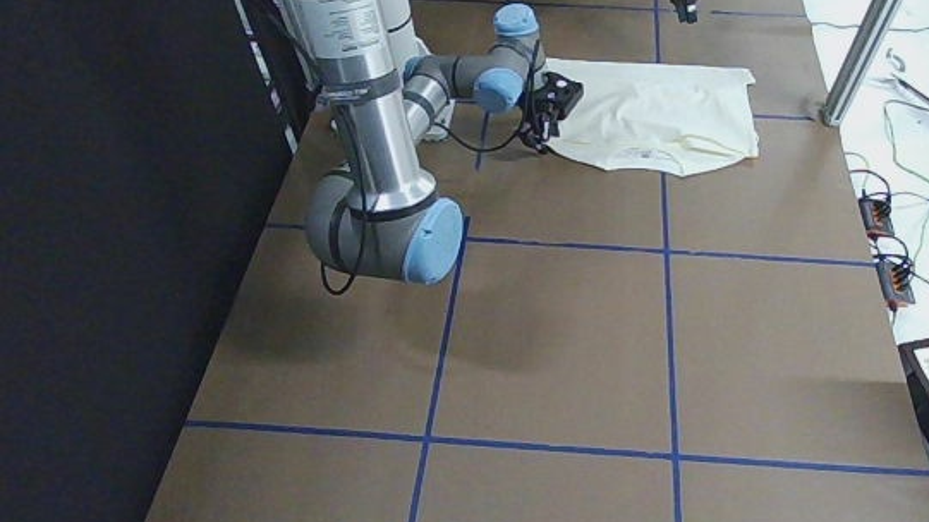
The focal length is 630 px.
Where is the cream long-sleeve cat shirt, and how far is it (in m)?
(675, 119), 1.449 m
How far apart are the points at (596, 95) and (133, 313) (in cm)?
101.0
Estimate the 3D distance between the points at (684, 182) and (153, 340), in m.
1.02
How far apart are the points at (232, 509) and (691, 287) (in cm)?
84.5
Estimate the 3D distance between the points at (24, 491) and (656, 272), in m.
0.99
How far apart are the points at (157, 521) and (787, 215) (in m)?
1.23
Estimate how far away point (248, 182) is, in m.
1.28
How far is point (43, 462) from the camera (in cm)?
80.0
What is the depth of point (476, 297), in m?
1.18
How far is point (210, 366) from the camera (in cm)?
110.3
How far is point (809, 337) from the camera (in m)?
1.13
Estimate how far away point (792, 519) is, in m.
0.95
